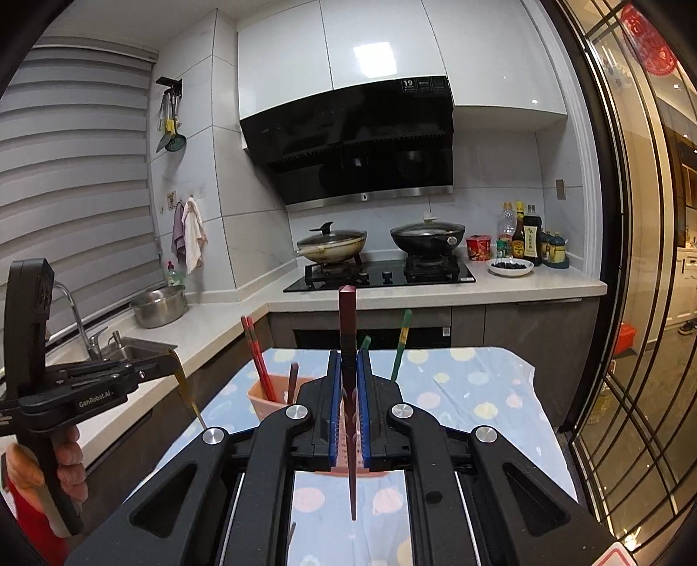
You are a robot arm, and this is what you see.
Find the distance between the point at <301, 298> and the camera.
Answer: 999 mm
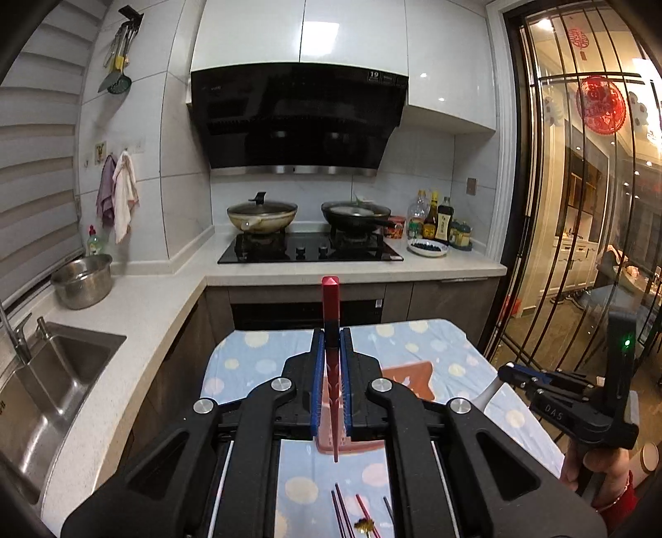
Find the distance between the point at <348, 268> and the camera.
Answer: 941 mm
